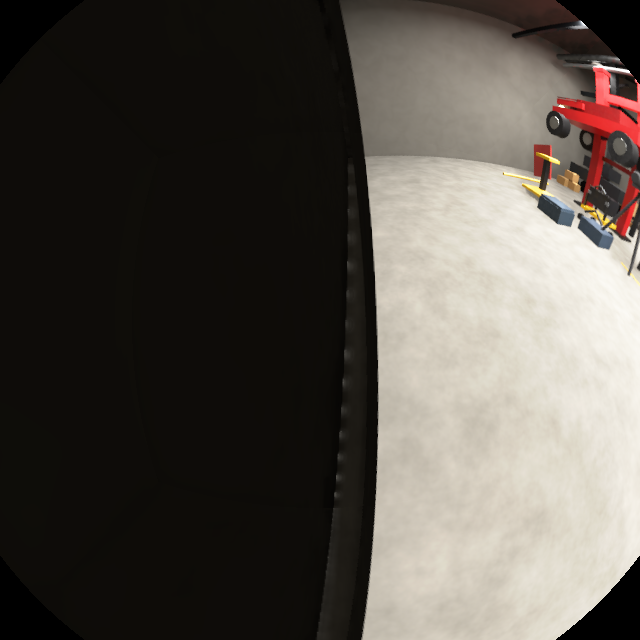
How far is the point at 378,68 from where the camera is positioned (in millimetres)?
3195

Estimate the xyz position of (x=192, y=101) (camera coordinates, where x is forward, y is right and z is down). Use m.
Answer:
(0.118, -0.105, -0.180)

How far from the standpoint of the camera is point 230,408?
0.642 feet

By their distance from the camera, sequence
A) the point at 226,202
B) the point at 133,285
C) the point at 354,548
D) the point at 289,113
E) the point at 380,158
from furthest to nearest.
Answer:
the point at 380,158
the point at 354,548
the point at 289,113
the point at 226,202
the point at 133,285

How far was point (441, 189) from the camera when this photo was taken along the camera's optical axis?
9.378 feet

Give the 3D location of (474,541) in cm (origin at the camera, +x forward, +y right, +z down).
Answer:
(52.3, 63.1, 90.5)

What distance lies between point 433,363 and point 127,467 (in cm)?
128.7

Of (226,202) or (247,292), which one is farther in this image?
(247,292)

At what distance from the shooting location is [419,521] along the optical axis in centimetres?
66.2

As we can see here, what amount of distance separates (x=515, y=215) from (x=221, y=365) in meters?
3.570

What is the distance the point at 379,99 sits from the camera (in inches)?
151.10

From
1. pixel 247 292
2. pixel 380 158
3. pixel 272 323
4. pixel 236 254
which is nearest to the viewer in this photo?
pixel 236 254

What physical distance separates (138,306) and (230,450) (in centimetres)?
15.0

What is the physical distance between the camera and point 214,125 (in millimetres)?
155

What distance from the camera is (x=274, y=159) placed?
310 millimetres

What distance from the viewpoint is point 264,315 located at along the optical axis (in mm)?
284

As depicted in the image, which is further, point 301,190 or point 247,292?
point 301,190

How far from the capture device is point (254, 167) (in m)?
0.246

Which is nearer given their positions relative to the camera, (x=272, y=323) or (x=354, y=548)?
(x=272, y=323)

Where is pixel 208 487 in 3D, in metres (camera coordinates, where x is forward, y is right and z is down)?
(0.144, -0.089, 0.133)

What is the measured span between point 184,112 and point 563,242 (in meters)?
3.495

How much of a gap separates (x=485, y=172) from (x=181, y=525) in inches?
240.17

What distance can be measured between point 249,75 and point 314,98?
76.3 centimetres
